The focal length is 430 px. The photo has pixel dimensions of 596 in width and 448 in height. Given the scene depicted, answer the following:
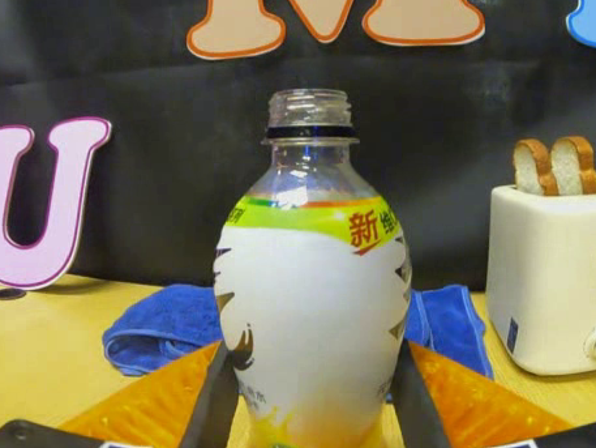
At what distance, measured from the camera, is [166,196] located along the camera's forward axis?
56.3 cm

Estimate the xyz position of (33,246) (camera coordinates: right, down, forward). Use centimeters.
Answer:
(-41.1, 5.5, 56.0)

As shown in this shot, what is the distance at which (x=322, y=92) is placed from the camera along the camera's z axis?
11.3 centimetres

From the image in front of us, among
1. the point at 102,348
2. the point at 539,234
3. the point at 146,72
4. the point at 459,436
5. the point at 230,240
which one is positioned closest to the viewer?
the point at 459,436

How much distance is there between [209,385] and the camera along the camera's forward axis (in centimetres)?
10.9

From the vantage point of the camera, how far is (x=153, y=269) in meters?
0.601

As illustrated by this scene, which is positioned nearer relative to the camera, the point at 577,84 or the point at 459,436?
the point at 459,436

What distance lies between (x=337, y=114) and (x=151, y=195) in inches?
19.74

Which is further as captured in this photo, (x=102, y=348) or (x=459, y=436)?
(x=102, y=348)

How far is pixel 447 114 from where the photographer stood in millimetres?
464

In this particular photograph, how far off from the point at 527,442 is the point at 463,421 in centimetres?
2.2

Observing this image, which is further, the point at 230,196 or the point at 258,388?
the point at 230,196

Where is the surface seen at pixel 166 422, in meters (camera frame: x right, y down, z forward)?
(-0.034, 0.059, 0.093)

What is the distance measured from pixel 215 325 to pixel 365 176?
26.8 cm

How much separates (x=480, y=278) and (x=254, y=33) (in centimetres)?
46.4

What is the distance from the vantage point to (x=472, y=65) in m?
0.440

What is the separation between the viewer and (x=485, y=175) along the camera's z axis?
0.481 m

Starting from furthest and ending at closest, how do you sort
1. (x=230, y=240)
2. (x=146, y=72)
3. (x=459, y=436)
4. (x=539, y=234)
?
(x=146, y=72) → (x=539, y=234) → (x=230, y=240) → (x=459, y=436)

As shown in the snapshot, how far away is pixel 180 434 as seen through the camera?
0.288ft

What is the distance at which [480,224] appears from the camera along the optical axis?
497 mm

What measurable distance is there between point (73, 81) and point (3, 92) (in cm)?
17.5

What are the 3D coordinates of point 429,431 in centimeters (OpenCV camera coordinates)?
(3.1, 5.9, 8.8)

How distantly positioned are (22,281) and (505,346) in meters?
0.657
